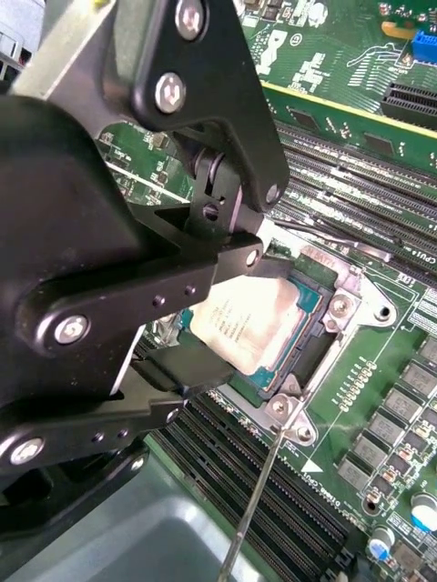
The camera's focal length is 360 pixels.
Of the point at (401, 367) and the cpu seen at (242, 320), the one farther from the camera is the cpu seen at (242, 320).
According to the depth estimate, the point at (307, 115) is 126 mm from the camera.
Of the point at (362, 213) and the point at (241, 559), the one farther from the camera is the point at (241, 559).
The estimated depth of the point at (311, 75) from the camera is 147 mm.
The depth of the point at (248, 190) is 99 mm.
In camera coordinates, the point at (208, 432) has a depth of 164 mm.
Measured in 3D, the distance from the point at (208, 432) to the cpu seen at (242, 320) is 56 mm.
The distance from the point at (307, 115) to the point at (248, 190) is 49 mm.
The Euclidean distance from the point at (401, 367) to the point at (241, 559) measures 108 mm.
